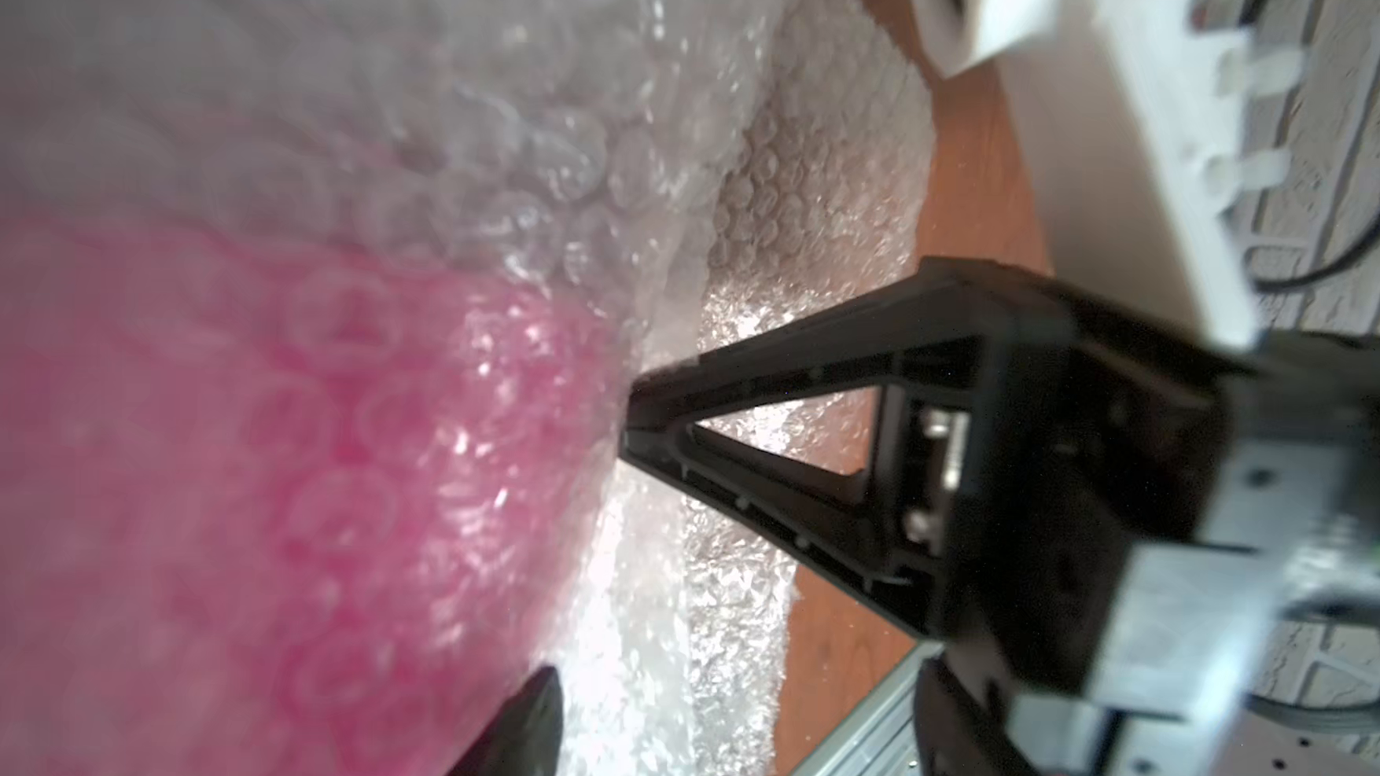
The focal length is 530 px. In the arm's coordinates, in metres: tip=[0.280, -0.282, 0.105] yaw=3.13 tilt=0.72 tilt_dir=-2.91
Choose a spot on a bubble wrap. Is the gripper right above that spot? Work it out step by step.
Bubble wrap: pixel (826, 190)
Going straight down, the gripper lands at: (556, 480)
Offset right in the picture ≈ 0.108 m
Offset up in the picture ≈ 0.077 m
Picture right, in the arm's axes = (cos(yaw), sin(yaw)) = (cos(3.13), sin(3.13)) = (-1.000, 0.012)
Picture up, in the arm's axes = (-sin(yaw), cos(yaw)) = (-0.012, -1.000)
Move = offset right * picture right + offset up * picture up = 0.108 * (-1.000, 0.012) + 0.077 * (-0.012, -1.000) = (-0.109, -0.076) m
Target = tip + move = (0.280, -0.282) + (-0.109, -0.076) = (0.171, -0.358) m
Length of the move = sqrt((-0.109)^2 + (-0.076)^2) = 0.133 m
Lined up (within 0.02 m)? 0.133 >= 0.02, so no
